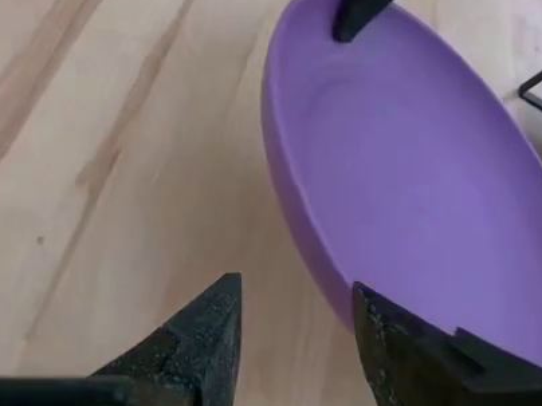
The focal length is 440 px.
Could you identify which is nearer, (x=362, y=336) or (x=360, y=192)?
(x=362, y=336)

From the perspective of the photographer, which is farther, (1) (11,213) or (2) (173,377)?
(1) (11,213)

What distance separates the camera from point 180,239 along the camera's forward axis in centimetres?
21.9

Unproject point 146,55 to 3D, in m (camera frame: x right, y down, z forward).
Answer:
(-0.073, -0.086, 0.253)

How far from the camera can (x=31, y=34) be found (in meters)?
0.228

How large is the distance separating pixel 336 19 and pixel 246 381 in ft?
0.566

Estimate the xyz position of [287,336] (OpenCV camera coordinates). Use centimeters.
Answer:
(0.8, 6.9, 22.3)

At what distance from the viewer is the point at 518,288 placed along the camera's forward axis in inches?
8.07

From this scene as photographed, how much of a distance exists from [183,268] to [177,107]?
94 millimetres

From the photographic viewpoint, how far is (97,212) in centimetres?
20.6

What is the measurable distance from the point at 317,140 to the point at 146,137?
102 mm

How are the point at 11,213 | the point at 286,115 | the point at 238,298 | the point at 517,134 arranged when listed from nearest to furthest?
the point at 238,298
the point at 286,115
the point at 11,213
the point at 517,134

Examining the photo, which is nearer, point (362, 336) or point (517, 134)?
point (362, 336)

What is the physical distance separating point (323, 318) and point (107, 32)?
203 millimetres

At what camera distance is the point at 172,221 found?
0.724 ft

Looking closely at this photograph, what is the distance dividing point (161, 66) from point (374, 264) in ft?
0.558

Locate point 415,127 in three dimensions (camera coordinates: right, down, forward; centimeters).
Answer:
(7.1, -3.7, 22.1)

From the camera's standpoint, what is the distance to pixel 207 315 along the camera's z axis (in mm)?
79

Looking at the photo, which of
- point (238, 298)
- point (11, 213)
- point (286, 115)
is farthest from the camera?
point (11, 213)

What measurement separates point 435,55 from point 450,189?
0.074 m

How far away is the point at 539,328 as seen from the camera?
195 millimetres

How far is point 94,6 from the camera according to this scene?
0.251m

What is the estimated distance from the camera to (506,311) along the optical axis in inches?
7.71
